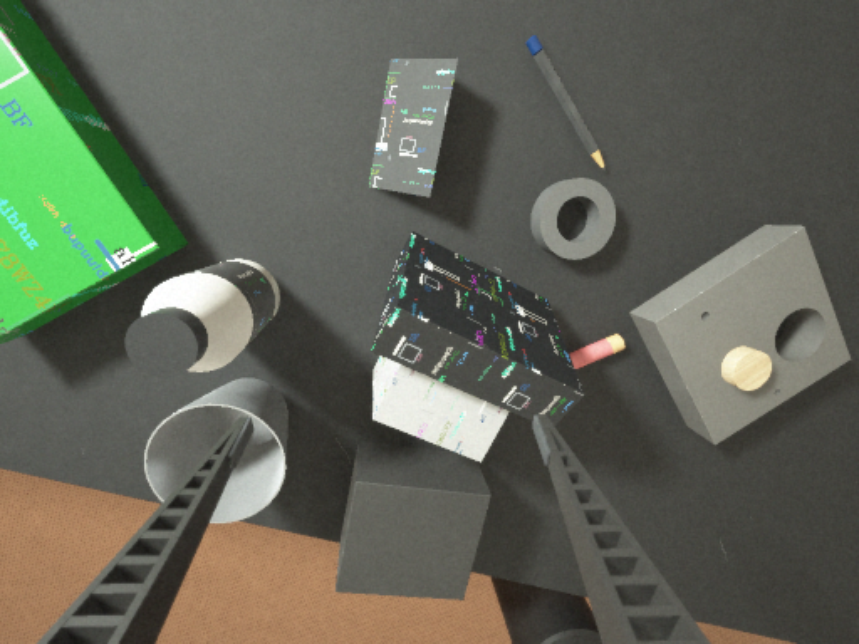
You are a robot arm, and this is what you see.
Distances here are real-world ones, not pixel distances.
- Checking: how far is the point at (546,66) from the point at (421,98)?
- Approximately 8.9 centimetres.
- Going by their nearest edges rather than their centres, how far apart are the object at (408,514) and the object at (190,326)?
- Approximately 11.6 centimetres.
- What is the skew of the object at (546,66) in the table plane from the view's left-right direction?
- Approximately 53 deg.
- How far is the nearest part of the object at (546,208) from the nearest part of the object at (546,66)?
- Approximately 1.4 centimetres.
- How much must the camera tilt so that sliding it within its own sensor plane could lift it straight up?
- Approximately 74 deg.
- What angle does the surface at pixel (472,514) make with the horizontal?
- Approximately 0 deg.
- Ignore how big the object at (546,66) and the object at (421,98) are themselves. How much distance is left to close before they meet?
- Approximately 5.5 centimetres.
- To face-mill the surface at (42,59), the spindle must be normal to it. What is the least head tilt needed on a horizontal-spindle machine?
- Approximately 0 deg.
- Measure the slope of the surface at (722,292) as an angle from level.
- Approximately 1 deg.
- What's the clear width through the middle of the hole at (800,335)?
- Approximately 4.3 centimetres.
